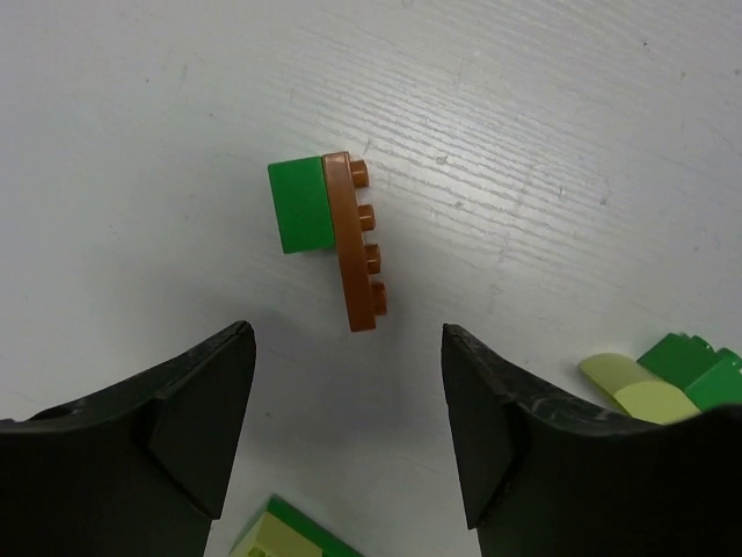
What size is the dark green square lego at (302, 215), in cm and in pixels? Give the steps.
True span ~ 3.1 cm
Edge pixels: (294, 160), (308, 249)
Apparent span = sqrt((308 - 294)**2 + (249 - 160)**2) = 90 px
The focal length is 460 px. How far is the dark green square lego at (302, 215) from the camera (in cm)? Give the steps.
Depth = focal length * true span / apparent span = 460 * 3.1 / 90 = 15.8 cm
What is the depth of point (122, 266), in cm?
19.7
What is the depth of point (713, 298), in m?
0.19
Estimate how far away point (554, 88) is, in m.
0.18
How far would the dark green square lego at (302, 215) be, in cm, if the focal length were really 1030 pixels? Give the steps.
Depth = focal length * true span / apparent span = 1030 * 3.1 / 90 = 35.5 cm
